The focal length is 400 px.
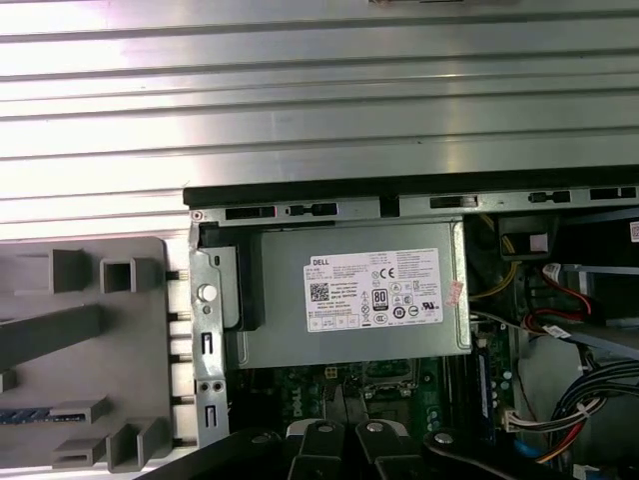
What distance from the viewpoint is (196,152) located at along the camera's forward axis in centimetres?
38.6

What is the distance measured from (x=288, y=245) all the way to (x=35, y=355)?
0.707 feet

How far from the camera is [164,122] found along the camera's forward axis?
15.19 inches

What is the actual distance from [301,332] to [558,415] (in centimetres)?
24.8

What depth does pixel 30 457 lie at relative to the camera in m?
0.366

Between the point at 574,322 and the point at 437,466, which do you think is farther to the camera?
the point at 574,322

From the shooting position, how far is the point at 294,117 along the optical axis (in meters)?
0.389

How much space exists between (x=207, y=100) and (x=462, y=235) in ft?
0.934

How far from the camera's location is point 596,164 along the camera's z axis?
0.392 meters

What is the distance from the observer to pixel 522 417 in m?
0.369

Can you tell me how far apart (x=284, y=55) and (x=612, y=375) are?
1.312 feet

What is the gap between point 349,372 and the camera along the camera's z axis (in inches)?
14.34

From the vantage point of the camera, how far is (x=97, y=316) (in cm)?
36.9

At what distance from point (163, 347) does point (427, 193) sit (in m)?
0.288

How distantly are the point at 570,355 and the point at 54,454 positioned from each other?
1.595ft

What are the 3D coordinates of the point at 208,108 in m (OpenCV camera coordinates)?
(-0.108, -0.134, 0.387)

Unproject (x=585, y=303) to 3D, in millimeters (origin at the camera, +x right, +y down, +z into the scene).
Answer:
(203, 44, 297)

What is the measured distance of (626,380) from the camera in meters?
0.299

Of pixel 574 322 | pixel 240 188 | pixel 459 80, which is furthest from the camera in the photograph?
pixel 459 80

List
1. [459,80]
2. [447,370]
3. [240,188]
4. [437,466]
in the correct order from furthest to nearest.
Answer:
[459,80]
[447,370]
[240,188]
[437,466]

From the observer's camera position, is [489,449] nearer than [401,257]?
Yes

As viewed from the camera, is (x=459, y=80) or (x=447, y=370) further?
(x=459, y=80)

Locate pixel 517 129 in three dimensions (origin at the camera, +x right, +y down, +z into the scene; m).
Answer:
(0.200, -0.116, 0.394)
